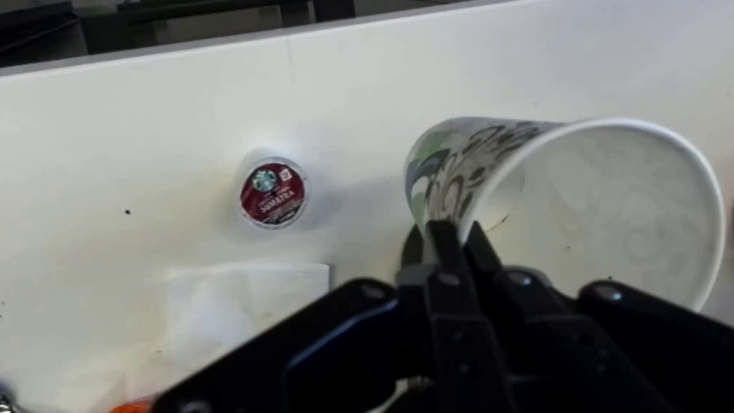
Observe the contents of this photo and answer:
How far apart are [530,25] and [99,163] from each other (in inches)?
12.26

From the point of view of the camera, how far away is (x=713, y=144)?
1.600ft

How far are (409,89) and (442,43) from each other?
3.9 cm

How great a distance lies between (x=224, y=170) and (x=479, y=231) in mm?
244

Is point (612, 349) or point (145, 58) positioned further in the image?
point (145, 58)

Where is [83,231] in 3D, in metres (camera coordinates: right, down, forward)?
(-0.188, 0.017, 0.352)

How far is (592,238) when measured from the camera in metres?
0.216

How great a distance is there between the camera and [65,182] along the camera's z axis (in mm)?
337

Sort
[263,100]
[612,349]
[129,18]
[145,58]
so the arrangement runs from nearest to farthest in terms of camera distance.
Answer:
[612,349] → [145,58] → [263,100] → [129,18]

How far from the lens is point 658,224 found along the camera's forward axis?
19.4cm

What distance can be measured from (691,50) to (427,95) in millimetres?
230

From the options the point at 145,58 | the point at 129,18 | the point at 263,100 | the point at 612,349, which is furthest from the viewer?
the point at 129,18

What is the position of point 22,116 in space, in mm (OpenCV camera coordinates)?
(-206, -54, 316)

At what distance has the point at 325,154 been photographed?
38.2 cm

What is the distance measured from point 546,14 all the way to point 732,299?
40.0cm

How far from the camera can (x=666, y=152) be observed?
182mm

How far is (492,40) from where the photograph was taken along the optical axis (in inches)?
15.22

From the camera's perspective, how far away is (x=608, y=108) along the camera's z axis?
43.9cm

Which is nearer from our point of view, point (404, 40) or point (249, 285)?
point (404, 40)

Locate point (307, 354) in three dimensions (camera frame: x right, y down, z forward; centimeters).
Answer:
(-1.1, 2.7, 9.9)

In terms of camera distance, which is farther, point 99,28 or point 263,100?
point 99,28

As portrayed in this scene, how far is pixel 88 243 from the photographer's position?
356 mm

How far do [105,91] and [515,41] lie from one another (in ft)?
0.919
